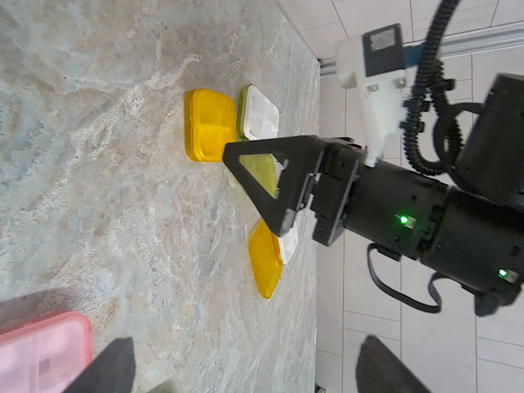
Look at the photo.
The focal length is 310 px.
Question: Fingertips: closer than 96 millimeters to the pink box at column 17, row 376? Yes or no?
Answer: No.

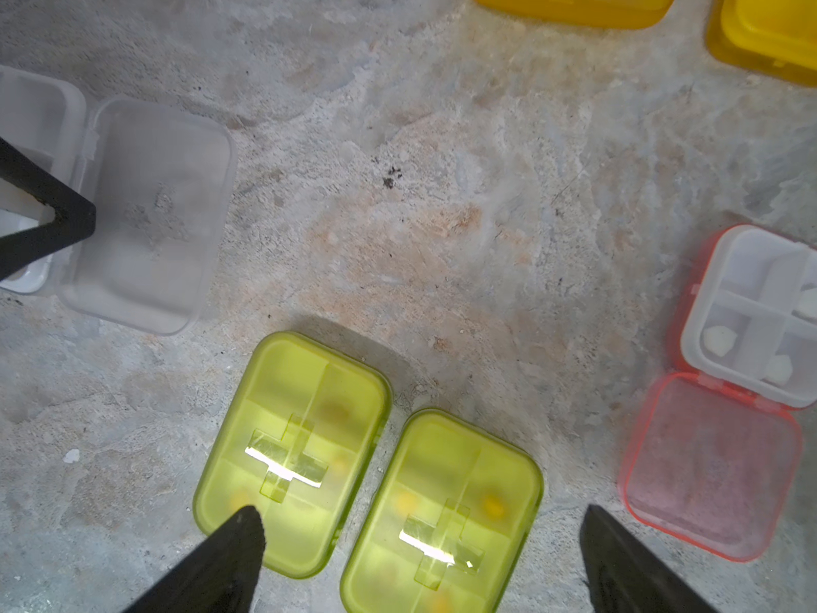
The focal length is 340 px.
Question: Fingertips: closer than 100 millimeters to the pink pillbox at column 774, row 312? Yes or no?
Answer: No.

